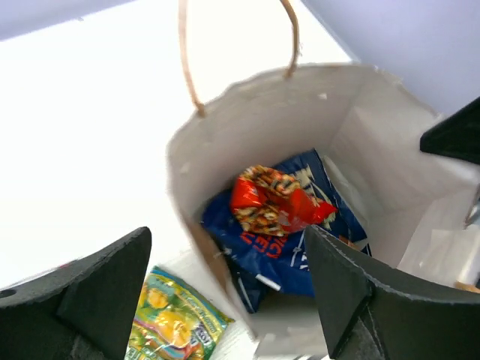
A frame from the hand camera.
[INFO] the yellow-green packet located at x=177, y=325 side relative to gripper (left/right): left
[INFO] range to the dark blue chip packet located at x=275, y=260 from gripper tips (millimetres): 163
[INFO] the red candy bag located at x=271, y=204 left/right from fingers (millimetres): 37 to the right
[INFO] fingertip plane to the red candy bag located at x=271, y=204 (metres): 0.11
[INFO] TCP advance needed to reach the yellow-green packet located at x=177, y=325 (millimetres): 33
